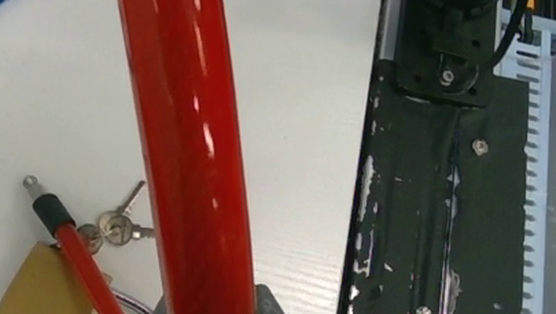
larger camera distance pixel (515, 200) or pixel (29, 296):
Pixel (515, 200).
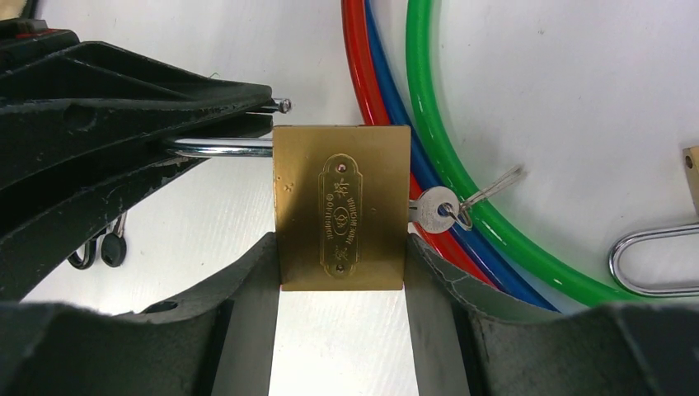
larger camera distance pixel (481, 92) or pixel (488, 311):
Pixel (481, 92).
